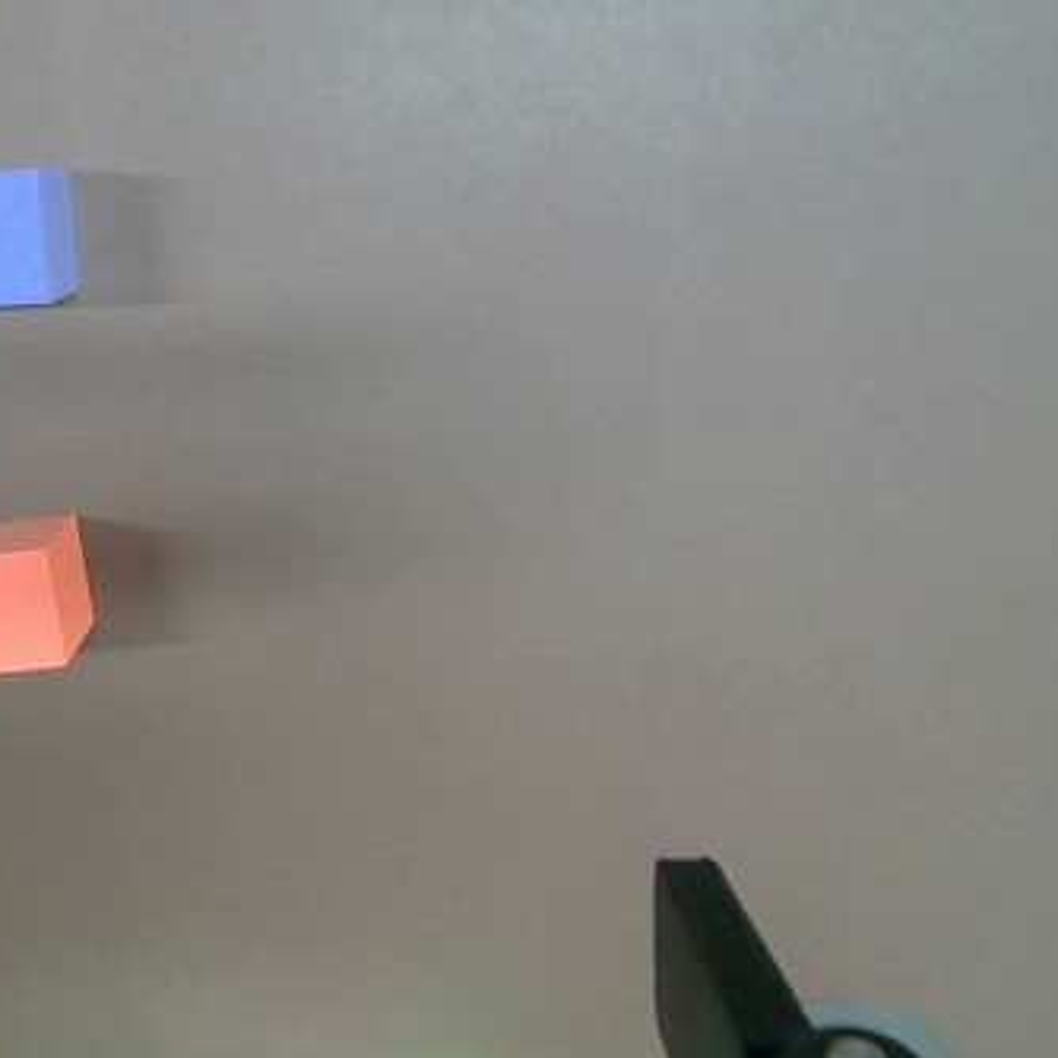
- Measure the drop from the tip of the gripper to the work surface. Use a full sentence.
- The tool tip's height over the work surface is 18.5in.
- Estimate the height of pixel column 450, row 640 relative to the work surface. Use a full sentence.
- Measured up from the work surface, pixel column 450, row 640 is at 0.0in.
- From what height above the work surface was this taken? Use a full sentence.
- The lens's height over the work surface is 24.2in.
